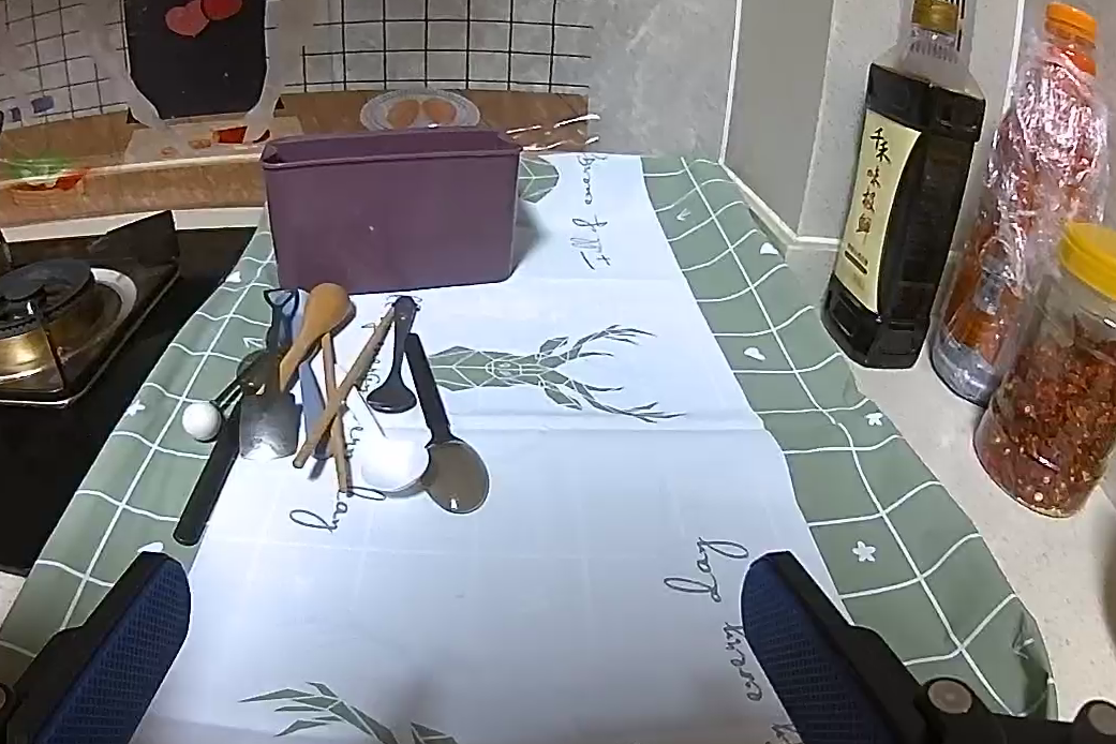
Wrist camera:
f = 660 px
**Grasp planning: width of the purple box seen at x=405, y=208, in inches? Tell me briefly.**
Just about 7.1 inches.

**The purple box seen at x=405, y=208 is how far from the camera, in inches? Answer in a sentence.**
I'd estimate 18.2 inches.

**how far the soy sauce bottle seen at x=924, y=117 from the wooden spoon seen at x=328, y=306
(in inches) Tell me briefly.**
About 16.5 inches apart.

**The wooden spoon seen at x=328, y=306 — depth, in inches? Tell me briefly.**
17.5 inches, roughly.

